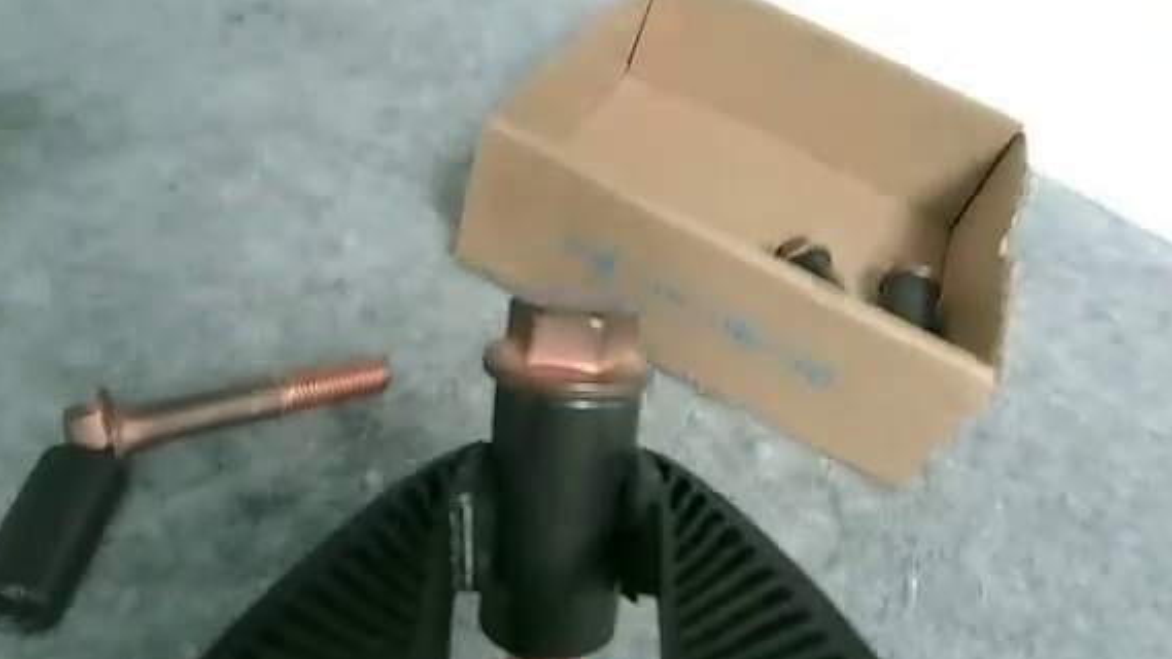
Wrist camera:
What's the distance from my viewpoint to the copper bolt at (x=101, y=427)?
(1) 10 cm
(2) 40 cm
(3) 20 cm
(3) 20 cm
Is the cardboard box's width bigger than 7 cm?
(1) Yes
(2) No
(1) Yes
